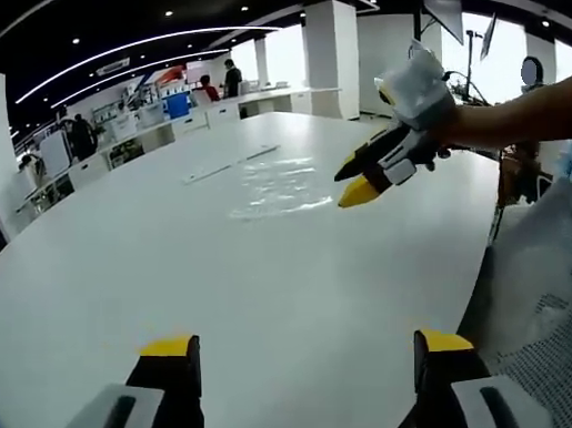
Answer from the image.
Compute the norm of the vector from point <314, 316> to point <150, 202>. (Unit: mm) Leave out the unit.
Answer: 456
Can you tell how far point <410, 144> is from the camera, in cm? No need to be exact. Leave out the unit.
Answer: 23
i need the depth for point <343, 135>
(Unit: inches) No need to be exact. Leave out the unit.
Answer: 30
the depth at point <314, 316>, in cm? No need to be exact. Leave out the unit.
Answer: 21
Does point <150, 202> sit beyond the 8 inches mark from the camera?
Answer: Yes.
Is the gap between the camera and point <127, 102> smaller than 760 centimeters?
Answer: Yes.
